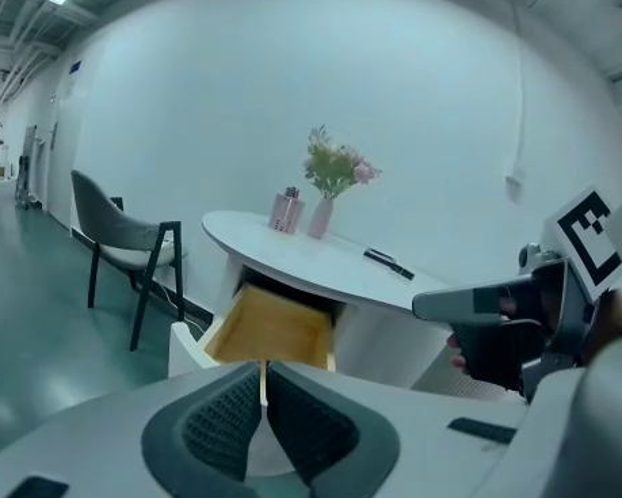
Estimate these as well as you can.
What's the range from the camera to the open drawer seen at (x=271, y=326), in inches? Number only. 19.9
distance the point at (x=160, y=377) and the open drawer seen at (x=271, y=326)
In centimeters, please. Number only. 68.6
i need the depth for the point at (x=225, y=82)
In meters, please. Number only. 0.849
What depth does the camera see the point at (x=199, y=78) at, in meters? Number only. 0.853
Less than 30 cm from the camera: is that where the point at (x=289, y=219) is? Nope.
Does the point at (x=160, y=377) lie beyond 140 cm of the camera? Nope.
